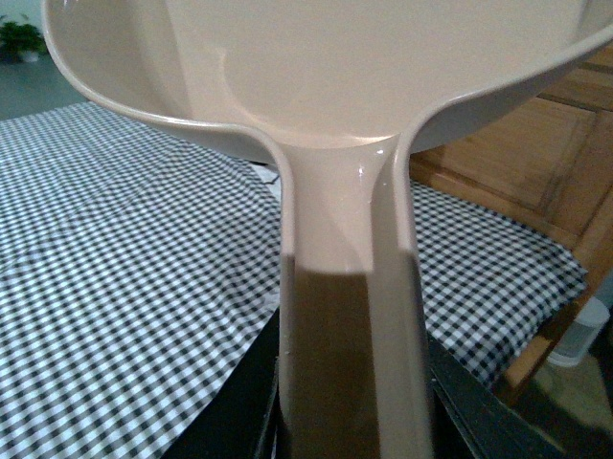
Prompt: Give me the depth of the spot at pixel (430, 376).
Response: 7 centimeters

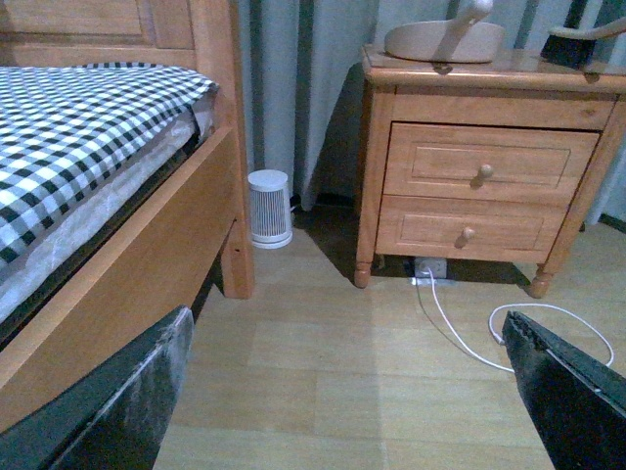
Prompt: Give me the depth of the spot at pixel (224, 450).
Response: 60 centimeters

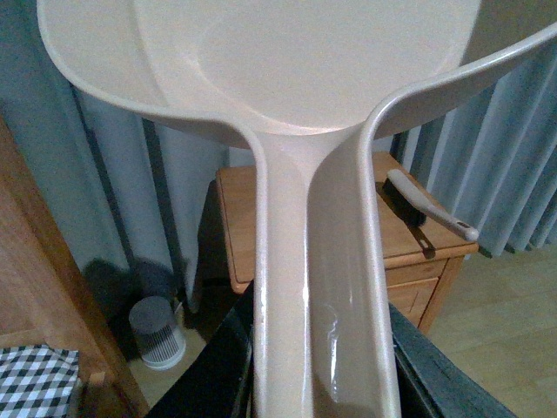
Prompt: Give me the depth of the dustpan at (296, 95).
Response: 17 centimeters

